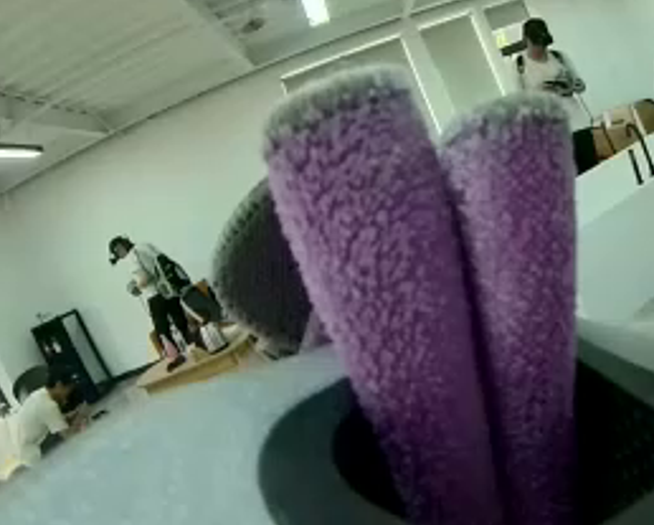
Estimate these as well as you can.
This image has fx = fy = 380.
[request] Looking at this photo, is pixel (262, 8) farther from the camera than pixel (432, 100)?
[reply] no
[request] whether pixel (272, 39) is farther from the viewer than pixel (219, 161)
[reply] no
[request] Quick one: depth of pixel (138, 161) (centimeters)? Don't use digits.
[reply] four hundred sixty centimetres
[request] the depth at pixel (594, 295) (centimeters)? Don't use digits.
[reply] one hundred fifty-one centimetres
